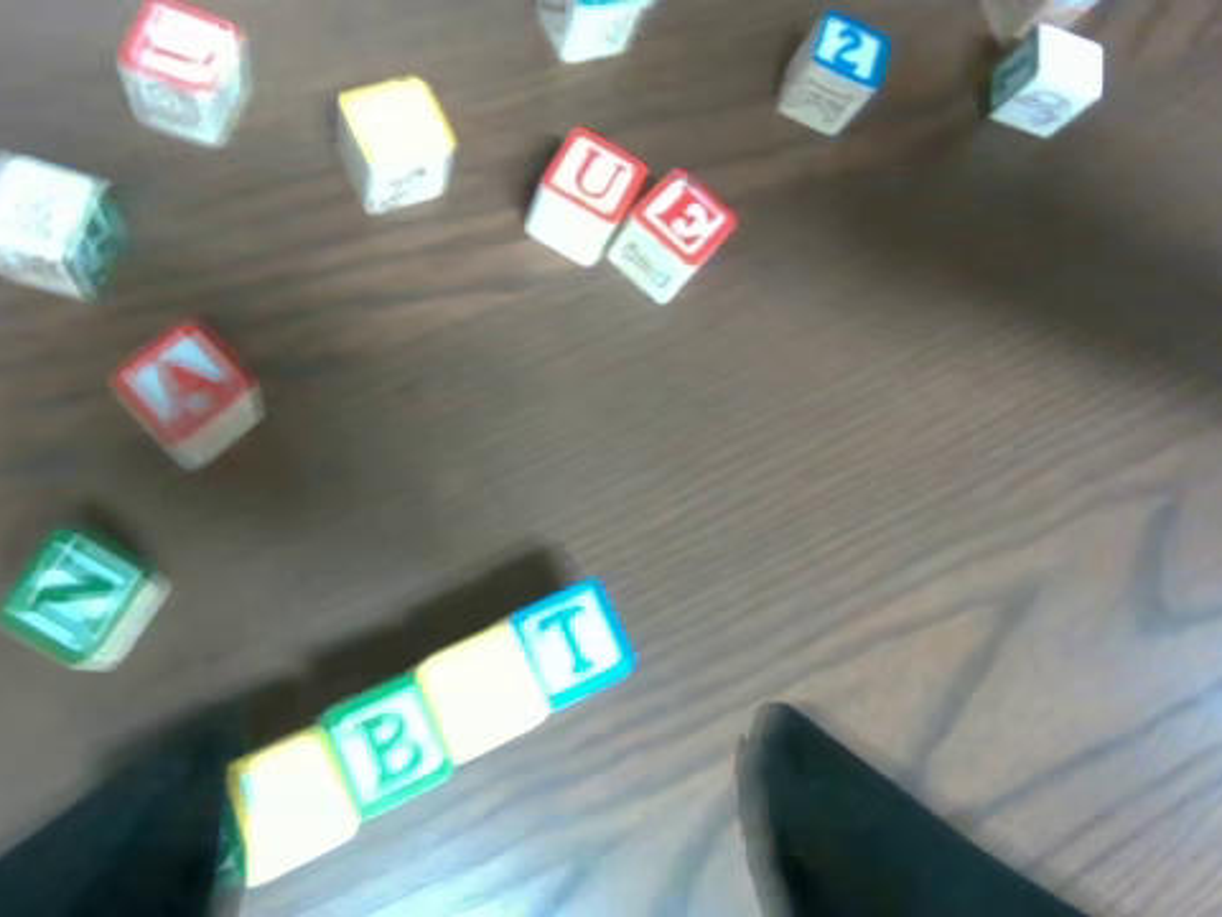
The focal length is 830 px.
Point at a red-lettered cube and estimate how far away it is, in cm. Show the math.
Position in the image: (187, 390)
Endpoints: (148, 431), (232, 357)
Apparent span = sqrt((232 - 148)**2 + (431 - 357)**2) = 112 px
Physical span ~ 3.3 cm
Depth = focal length * physical span / apparent span = 830 * 3.3 / 112 = 24.5 cm
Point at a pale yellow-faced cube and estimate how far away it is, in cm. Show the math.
Position in the image: (474, 676)
Endpoints: (459, 642), (505, 741)
Apparent span = sqrt((505 - 459)**2 + (741 - 642)**2) = 109 px
Physical span ~ 3.1 cm
Depth = focal length * physical span / apparent span = 830 * 3.1 / 109 = 23.6 cm
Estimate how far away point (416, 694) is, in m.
0.23
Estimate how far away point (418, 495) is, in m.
0.28
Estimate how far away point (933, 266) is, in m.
0.35
